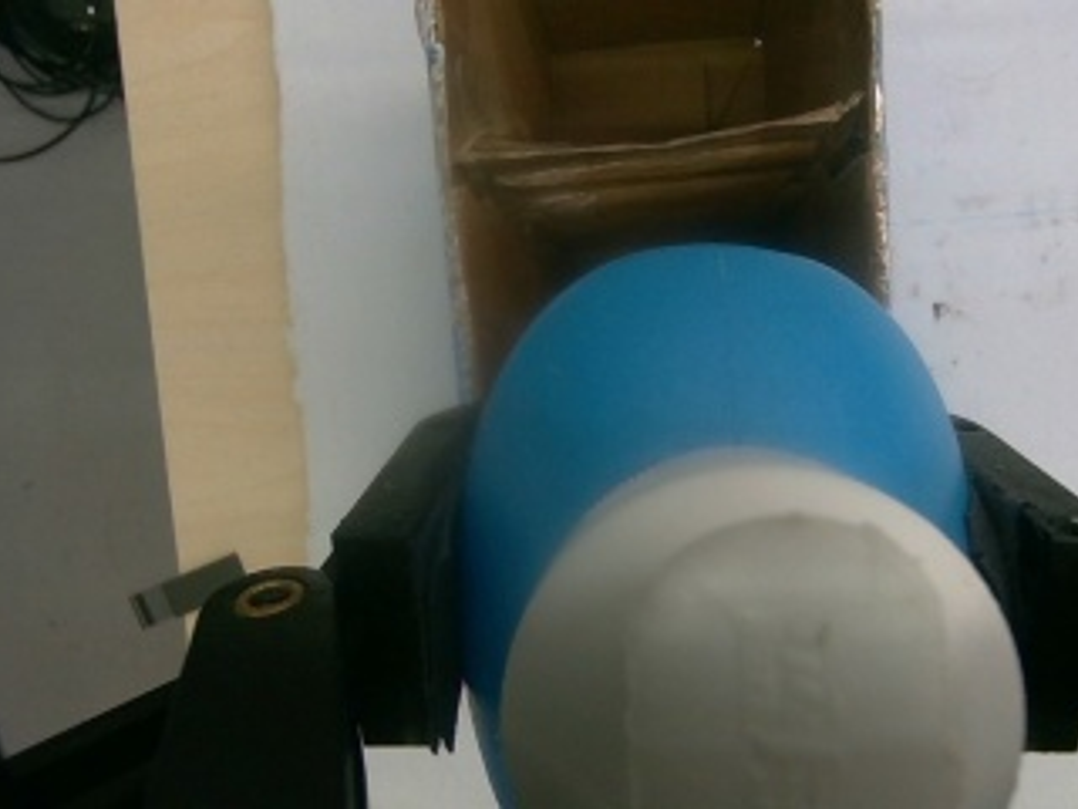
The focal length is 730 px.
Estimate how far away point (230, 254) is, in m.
0.373
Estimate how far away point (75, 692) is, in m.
1.111
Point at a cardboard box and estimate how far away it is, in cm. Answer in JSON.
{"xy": [658, 123], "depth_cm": 33.5}
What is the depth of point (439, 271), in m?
0.353
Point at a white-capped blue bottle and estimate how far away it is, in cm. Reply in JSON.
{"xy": [742, 642], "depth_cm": 5.2}
